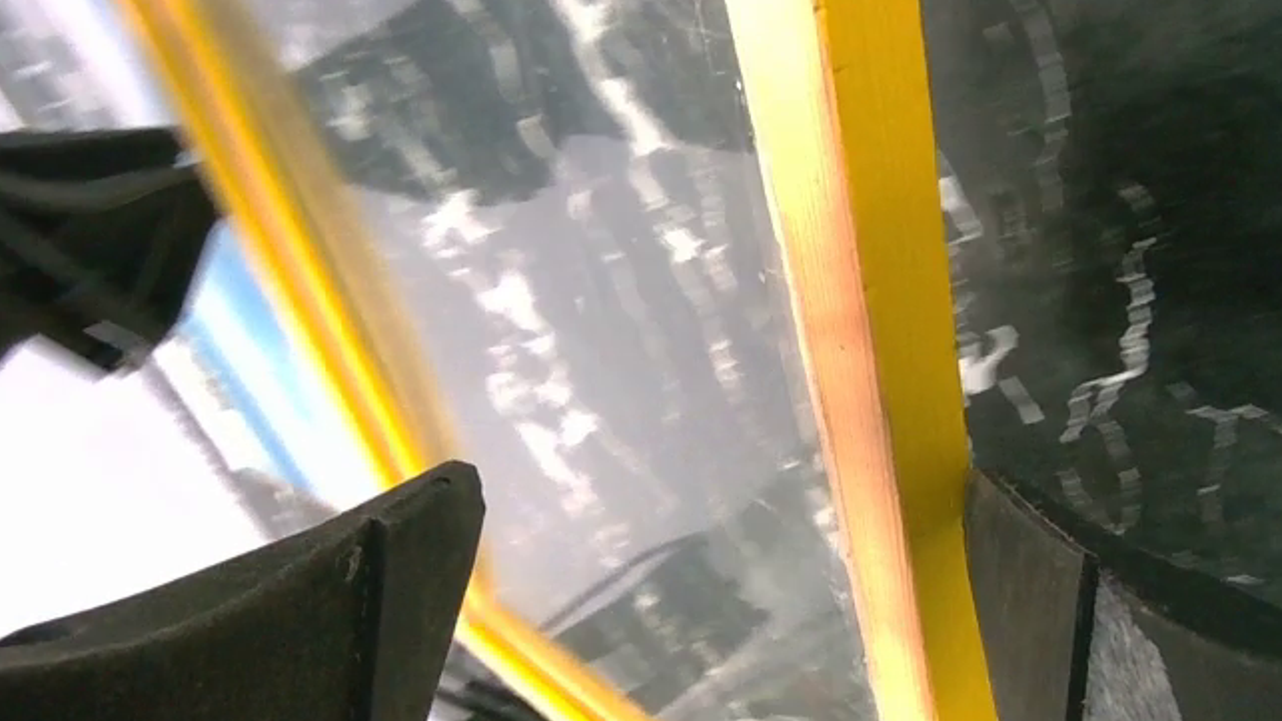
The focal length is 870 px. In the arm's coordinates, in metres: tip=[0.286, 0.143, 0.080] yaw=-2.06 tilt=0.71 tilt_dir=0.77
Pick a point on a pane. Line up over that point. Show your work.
Pane: pixel (500, 22)
Going straight down, the gripper lands at: (909, 315)
Error right in the image ≈ -0.122 m
Error up in the image ≈ 0.042 m
Image right, in the arm's axes = (cos(yaw), sin(yaw)) = (cos(-2.06), sin(-2.06)) = (-0.470, -0.883)
Image up, in the arm's axes = (-sin(yaw), cos(yaw)) = (0.883, -0.470)
Move = error right × image right + error up × image up = -0.122 × (-0.470, -0.883) + 0.042 × (0.883, -0.470) = (0.094, 0.088) m
New position = tip + move = (0.286, 0.143) + (0.094, 0.088) = (0.380, 0.231) m
Distance to move = √(0.094² + 0.088²) = 0.129 m
Lined up before the move (within 0.02 m)? 0.129 ≥ 0.02, so no
